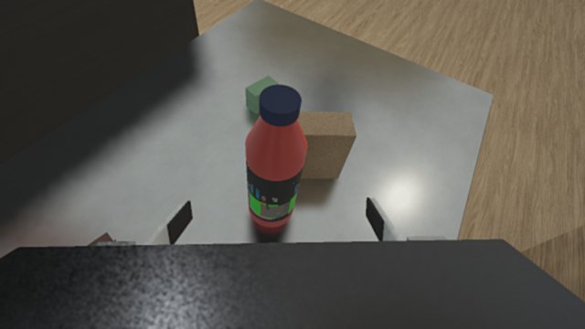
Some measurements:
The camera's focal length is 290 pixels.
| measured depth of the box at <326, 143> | 31.2 cm |
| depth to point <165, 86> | 44.1 cm |
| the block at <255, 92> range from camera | 40.2 cm |
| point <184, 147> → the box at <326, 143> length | 19.1 cm |
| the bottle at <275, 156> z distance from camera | 22.5 cm |
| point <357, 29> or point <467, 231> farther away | point <357, 29> |
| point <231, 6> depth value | 226.7 cm |
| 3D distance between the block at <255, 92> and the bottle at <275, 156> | 20.4 cm |
